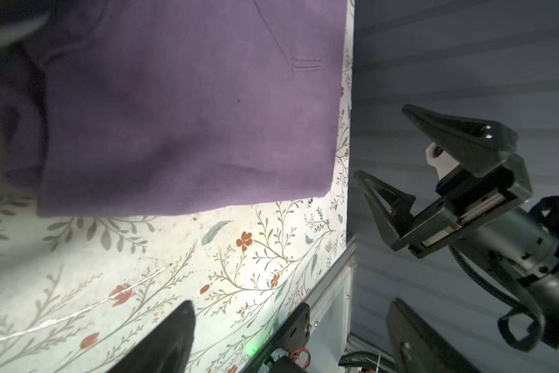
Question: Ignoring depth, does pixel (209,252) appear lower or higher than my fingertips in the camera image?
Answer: higher

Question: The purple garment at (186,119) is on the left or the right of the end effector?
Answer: left

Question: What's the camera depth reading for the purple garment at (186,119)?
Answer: approx. 128 mm

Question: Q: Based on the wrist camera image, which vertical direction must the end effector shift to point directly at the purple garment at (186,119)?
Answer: up

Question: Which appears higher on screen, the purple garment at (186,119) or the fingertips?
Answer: the purple garment at (186,119)

